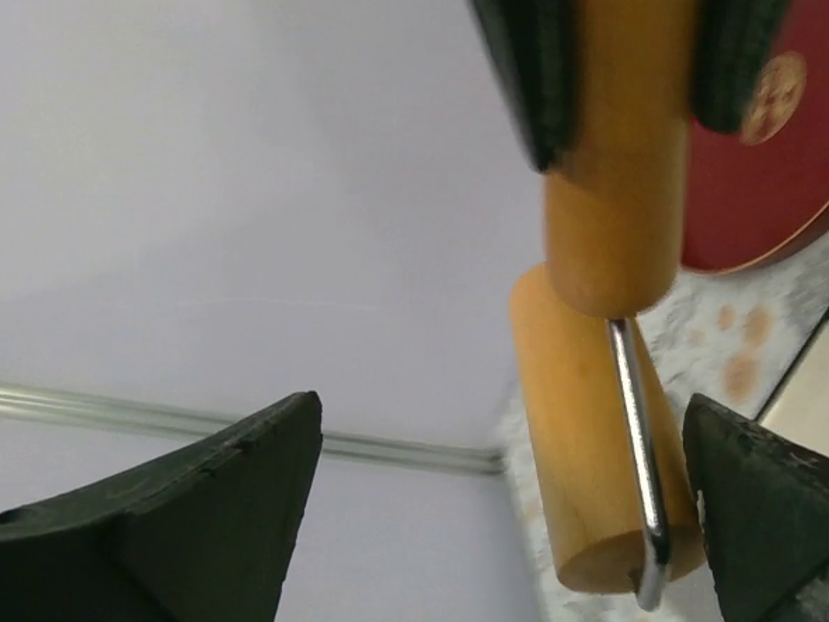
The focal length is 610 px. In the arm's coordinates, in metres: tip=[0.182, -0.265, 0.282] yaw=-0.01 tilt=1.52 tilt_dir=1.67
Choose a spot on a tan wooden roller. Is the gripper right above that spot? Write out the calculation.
Tan wooden roller: pixel (563, 346)
Spot straight below the gripper: (552, 410)
Offset right in the image ≈ 0.001 m
Offset up in the image ≈ 0.019 m
Image right, in the arm's axes = (cos(yaw), sin(yaw)) = (cos(-0.01), sin(-0.01)) = (1.000, -0.010)
Image up, in the arm's axes = (-sin(yaw), cos(yaw)) = (0.010, 1.000)
Move = offset right × image right + offset up × image up = 0.001 × (1.000, -0.010) + 0.019 × (0.010, 1.000) = (0.001, 0.019) m
New position = tip + move = (0.182, -0.265) + (0.001, 0.019) = (0.183, -0.246) m
Length of the move = √(0.001² + 0.019²) = 0.019 m
Lined up (within 0.02 m)? 0.019 < 0.02, so yes
